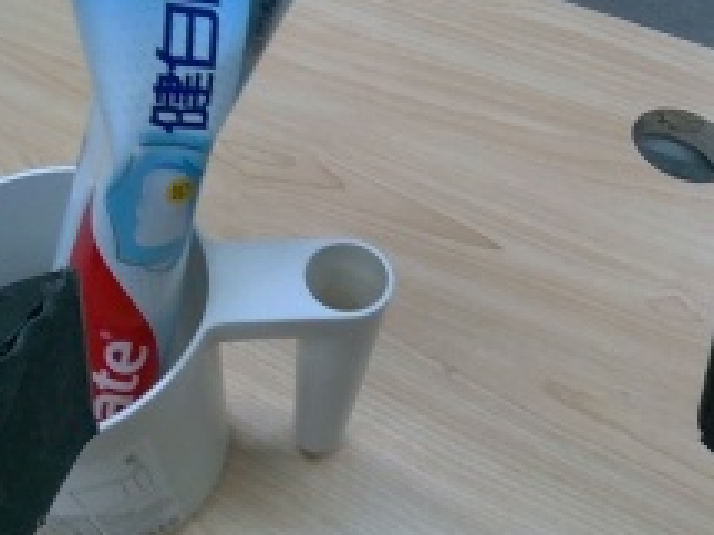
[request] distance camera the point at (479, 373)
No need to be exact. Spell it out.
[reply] Eleven inches.
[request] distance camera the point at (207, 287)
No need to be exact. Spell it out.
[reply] Seven inches.
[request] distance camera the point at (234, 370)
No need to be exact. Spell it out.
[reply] Ten inches.
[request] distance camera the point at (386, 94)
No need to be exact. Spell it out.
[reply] Fourteen inches.
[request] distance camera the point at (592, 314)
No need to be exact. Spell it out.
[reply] Eleven inches.
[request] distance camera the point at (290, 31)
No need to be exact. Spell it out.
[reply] Fifteen inches.
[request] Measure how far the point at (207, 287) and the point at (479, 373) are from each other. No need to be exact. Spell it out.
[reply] Five inches.
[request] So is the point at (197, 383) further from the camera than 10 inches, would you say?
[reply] No.
